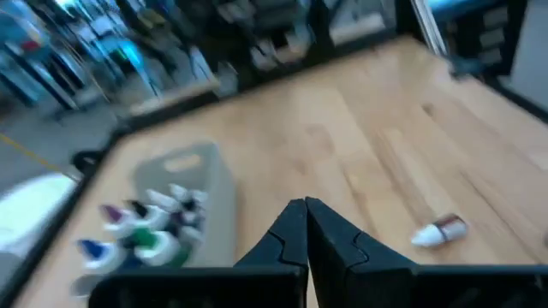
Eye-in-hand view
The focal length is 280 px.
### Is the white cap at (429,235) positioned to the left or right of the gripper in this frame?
Right.

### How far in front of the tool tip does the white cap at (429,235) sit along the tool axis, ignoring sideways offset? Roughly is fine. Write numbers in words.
Twelve centimetres.

